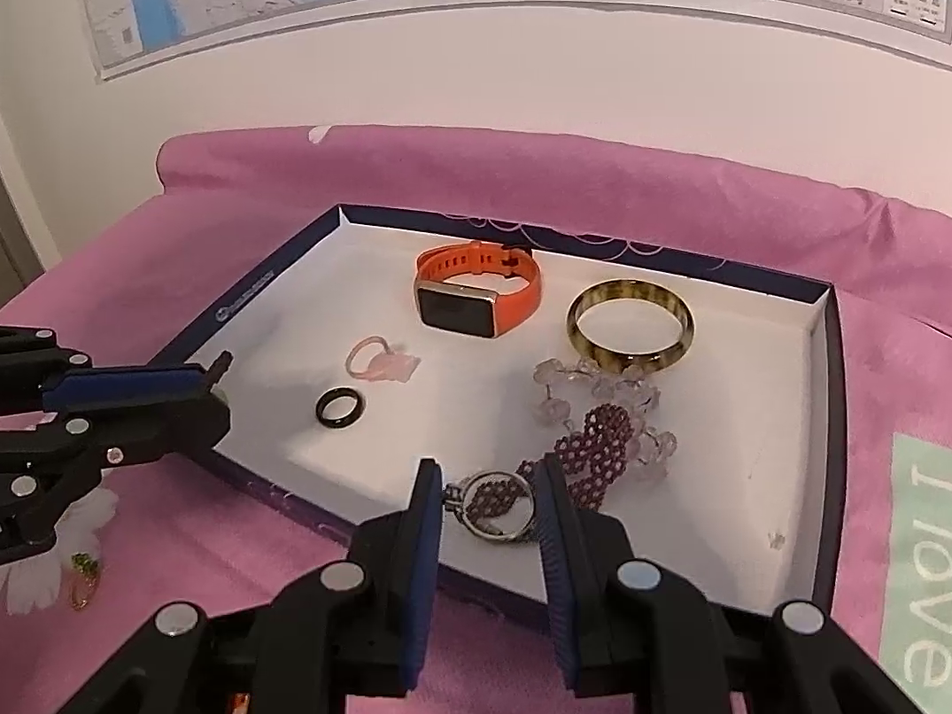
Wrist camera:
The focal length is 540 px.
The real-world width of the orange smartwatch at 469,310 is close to 63 millimetres.
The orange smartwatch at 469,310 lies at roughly 260 millimetres from the camera.
